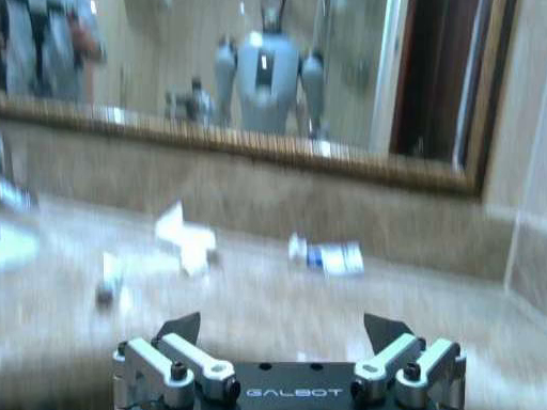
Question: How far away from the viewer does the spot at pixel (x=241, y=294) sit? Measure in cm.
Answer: 57.2 cm

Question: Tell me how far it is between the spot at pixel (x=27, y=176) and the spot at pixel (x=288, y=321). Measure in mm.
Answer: 711 mm

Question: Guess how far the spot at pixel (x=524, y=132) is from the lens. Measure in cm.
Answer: 71.7 cm

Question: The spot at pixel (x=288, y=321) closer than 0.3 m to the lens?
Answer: No

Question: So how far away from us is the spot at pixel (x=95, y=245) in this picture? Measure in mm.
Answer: 660 mm

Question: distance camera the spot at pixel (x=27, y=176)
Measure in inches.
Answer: 32.3 in

